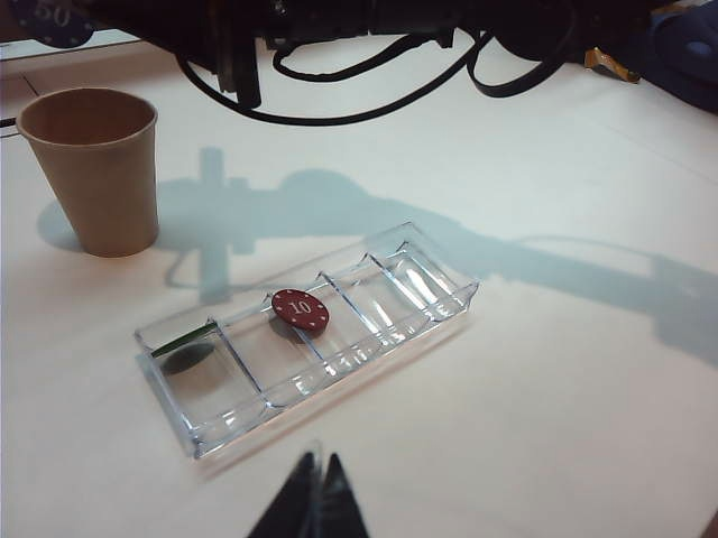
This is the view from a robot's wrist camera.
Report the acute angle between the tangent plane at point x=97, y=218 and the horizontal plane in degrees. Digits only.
82
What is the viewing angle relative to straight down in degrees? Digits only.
47
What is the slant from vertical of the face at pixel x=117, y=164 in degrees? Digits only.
10
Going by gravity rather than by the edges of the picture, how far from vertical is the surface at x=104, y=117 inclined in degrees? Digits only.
21
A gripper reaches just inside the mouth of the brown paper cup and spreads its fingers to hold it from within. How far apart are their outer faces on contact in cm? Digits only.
6.7
